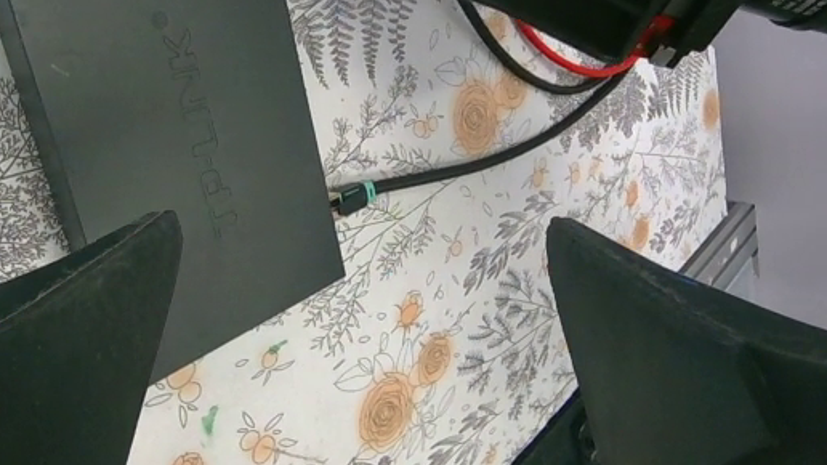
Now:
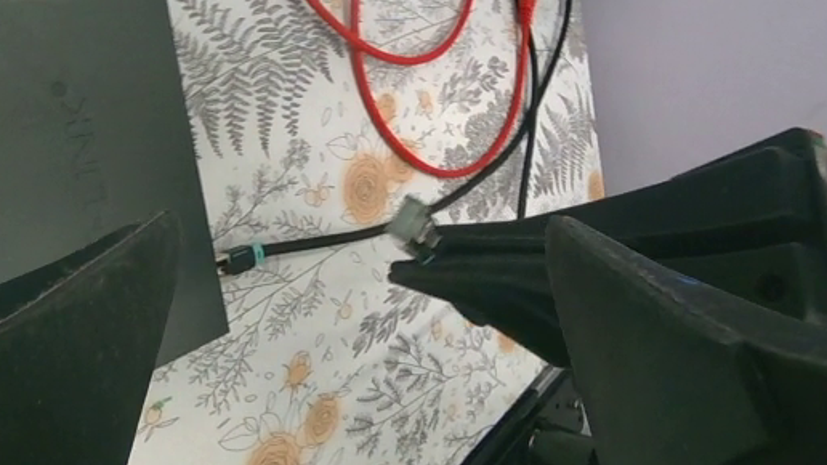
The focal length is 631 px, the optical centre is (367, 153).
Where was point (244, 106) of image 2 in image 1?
[348, 31]
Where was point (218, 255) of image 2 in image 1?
[331, 194]
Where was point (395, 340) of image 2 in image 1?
[505, 276]
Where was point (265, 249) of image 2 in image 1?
[376, 186]
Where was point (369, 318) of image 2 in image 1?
[480, 254]
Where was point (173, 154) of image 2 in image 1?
[282, 88]
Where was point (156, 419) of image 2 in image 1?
[273, 362]
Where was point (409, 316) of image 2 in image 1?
[519, 251]
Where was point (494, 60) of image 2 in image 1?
out of view
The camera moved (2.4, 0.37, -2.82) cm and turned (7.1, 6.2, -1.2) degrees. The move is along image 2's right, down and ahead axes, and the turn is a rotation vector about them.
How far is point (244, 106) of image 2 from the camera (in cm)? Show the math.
Match in image 1: (348, 31)
Lens distortion: small
Corrected for the turn = (348, 31) rotated by (-7.1, -6.2, 1.2) degrees = (282, 109)
Shift in x = 282 - 244 = 38 px
Pixels from centre = 282 - 367 = -85 px
Depth = (focal length * move right - pixels from centre * move ahead) / shift = (631 * 2.4 - (-85) * (-2.82)) / 38 = (1514.4 - 239.7) / 38 = 1274.7 / 38 = 33.5 cm
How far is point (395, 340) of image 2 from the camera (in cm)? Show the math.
Match in image 1: (505, 276)
Lens distortion: small
Corrected for the turn = (505, 276) rotated by (-7.1, -6.2, 1.2) degrees = (435, 359)
Shift in x = 435 - 395 = 40 px
Pixels from centre = 435 - 367 = 68 px
Depth = (focal length * move right - pixels from centre * move ahead) / shift = (631 * 2.4 - 68 * (-2.82)) / 40 = (1514.4 - (-191.76)) / 40 = 1706.16 / 40 = 42.7 cm
